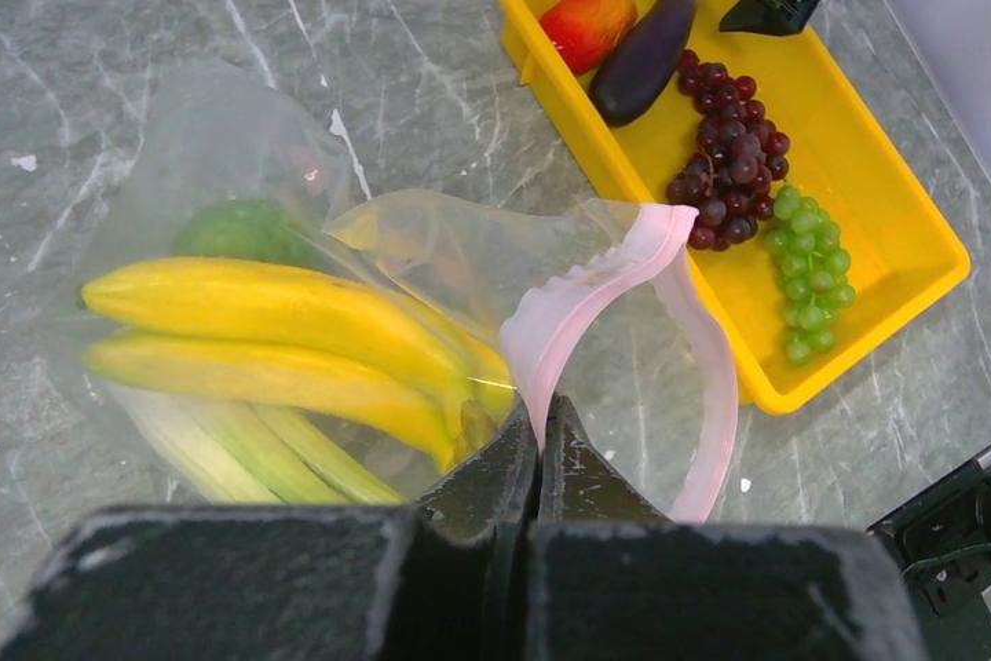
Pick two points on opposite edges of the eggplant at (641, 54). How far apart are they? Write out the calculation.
Physical size ≈ 4.7 cm
Edges: (622, 40), (671, 76)
Apparent size = √((671 − 622)² + (76 − 40)²) = 61 px
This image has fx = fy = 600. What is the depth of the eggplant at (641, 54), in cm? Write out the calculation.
Distance = focal length × physical size / apparent size = 600 × 4.7 / 61 = 46.2 cm
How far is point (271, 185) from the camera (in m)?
0.39
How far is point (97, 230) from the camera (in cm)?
35.0
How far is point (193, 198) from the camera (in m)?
0.37
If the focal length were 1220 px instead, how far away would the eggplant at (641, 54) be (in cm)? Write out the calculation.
Distance = focal length × physical size / apparent size = 1220 × 4.7 / 61 = 94.0 cm
